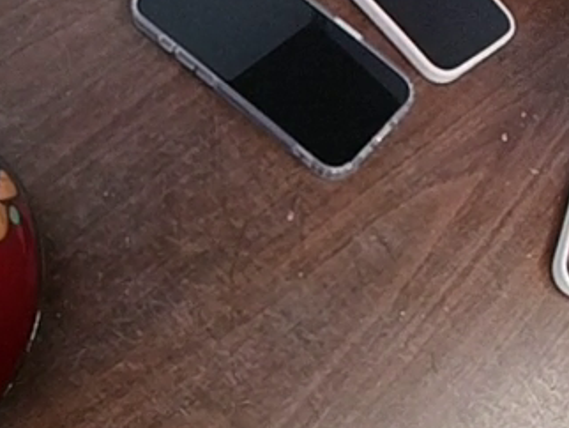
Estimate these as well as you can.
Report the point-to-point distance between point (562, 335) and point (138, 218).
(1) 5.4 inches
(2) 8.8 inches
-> 2
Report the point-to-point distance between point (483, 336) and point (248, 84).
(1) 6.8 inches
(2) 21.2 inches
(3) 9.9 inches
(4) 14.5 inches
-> 1
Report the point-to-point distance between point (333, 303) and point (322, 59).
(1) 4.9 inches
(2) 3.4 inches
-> 1
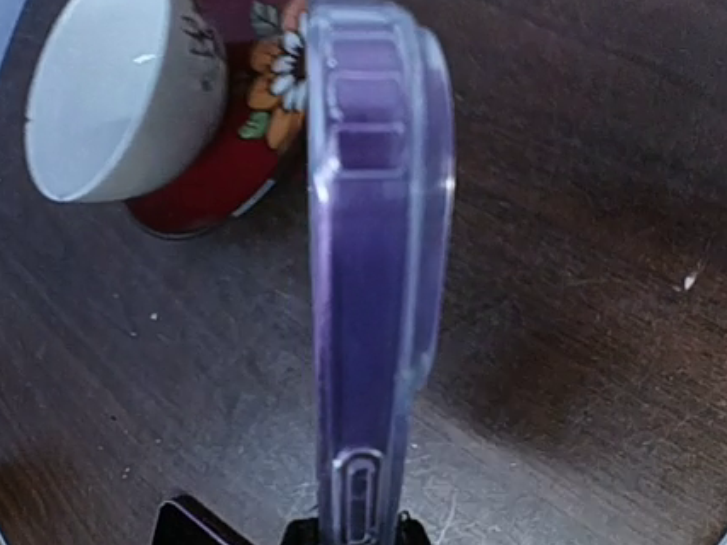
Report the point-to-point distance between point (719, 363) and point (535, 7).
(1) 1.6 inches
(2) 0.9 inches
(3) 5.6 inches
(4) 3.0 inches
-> 3
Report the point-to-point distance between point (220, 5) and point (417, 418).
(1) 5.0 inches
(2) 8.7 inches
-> 2
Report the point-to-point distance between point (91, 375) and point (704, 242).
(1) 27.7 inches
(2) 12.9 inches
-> 2
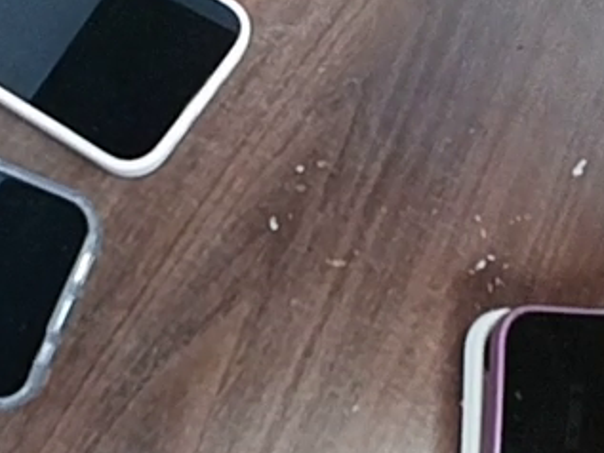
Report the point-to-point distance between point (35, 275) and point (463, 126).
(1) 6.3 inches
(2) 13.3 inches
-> 1
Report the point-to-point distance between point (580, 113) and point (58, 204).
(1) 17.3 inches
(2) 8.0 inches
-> 2
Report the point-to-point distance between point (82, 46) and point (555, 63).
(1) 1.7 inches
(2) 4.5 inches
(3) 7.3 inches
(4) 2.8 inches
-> 3
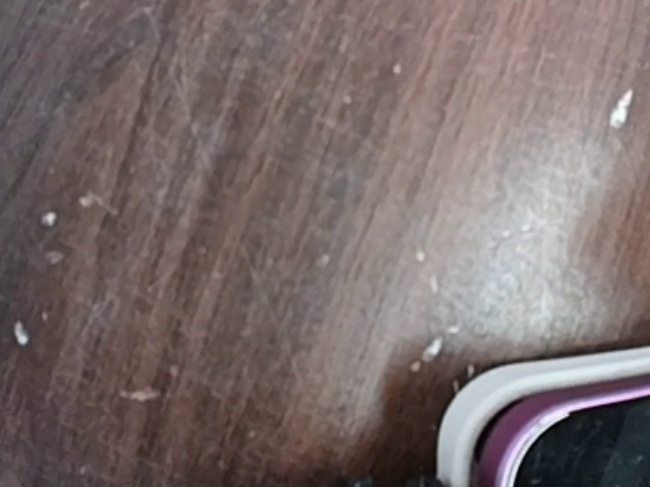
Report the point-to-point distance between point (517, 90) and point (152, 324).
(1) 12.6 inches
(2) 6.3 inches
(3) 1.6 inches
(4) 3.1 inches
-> 4
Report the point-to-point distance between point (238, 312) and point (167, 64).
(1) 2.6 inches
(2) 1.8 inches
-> 2
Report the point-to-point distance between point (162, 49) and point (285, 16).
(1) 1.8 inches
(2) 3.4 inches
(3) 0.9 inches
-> 3
